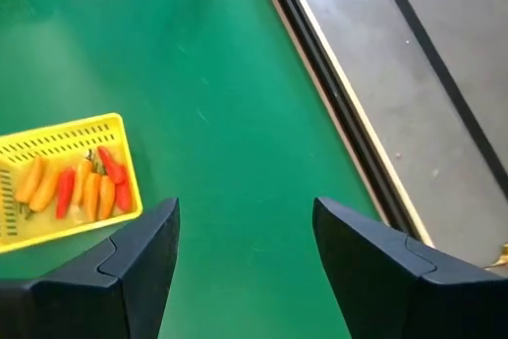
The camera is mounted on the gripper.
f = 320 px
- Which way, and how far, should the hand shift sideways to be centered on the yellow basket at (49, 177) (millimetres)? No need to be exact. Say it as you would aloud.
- Left two hundred eleven millimetres.
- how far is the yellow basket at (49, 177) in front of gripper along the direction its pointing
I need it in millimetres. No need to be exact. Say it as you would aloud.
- Two hundred thirty-seven millimetres.
